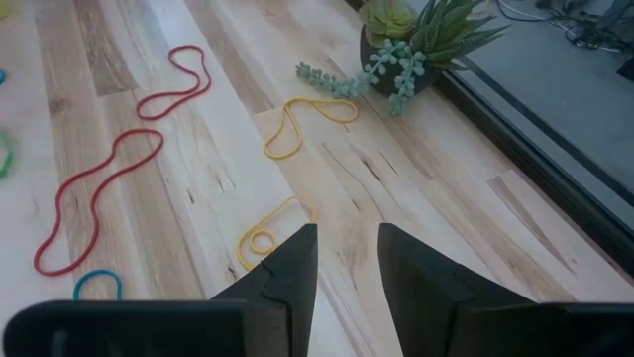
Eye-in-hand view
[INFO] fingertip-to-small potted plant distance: 0.264 m
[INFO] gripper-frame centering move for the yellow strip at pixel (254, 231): Left: 0.064 m and down: 0.076 m
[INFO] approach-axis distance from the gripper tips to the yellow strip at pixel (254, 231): 0.137 m
